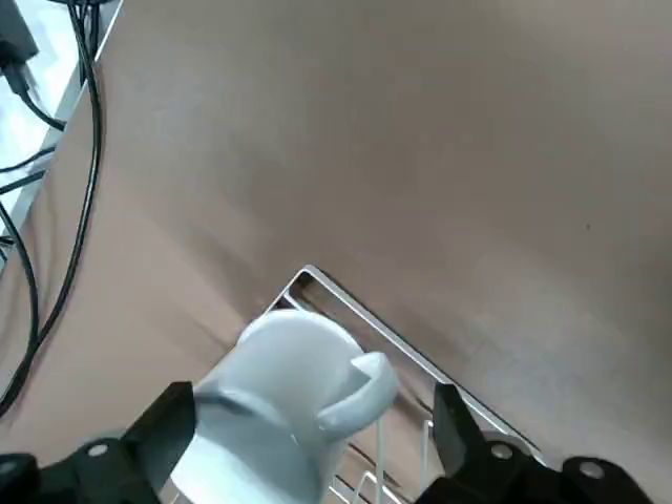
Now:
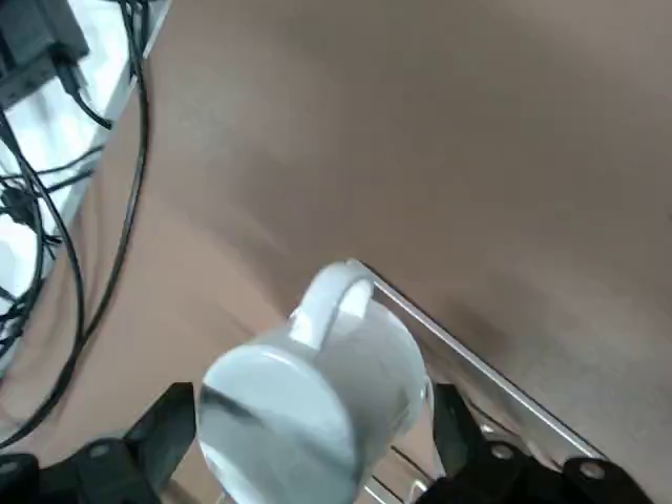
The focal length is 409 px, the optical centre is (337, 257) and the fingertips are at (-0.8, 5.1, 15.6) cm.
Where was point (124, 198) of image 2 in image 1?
[79, 199]
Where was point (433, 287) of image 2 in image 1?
[382, 289]
